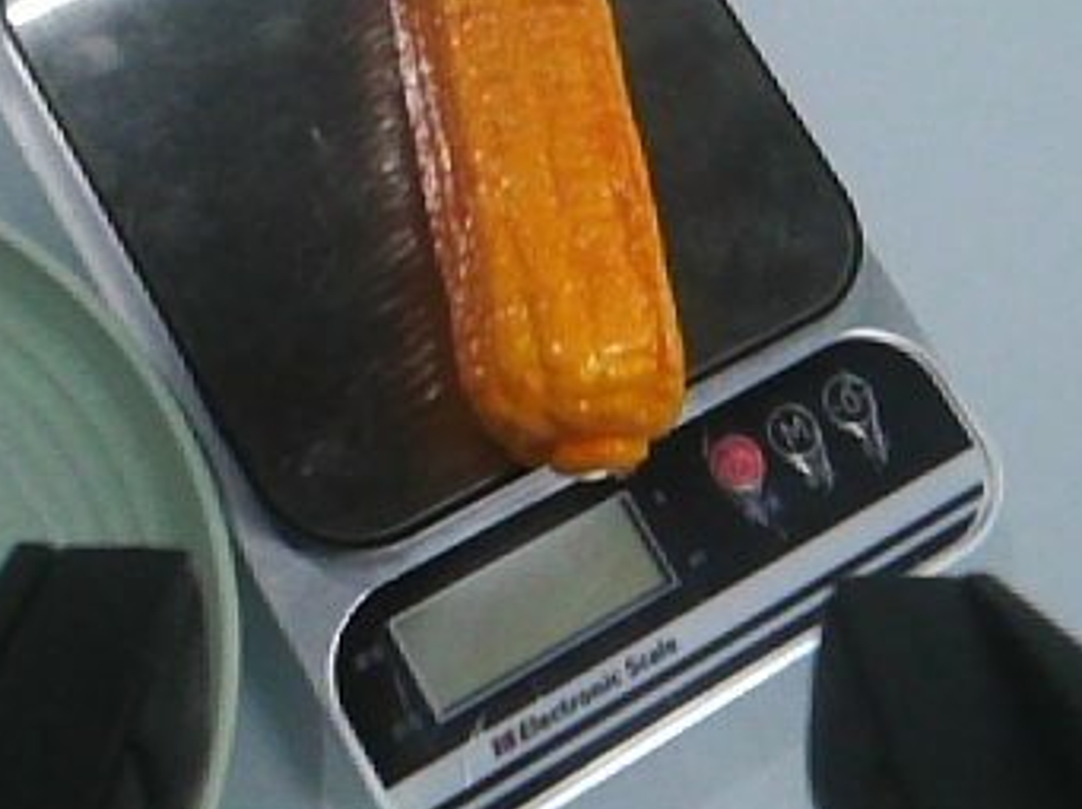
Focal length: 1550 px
Q: If you put the display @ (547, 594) next to the corn on a table, which would be longer?
A) the corn
B) the display
A: A
Q: From the corn @ (569, 350), in which camera directions and by how much does the display @ (547, 594) lie? Left/right, up/down, forward/back please.
A) left 0cm, then down 5cm, then forward 4cm
B) left 0cm, then up 5cm, then forward 4cm
A: A
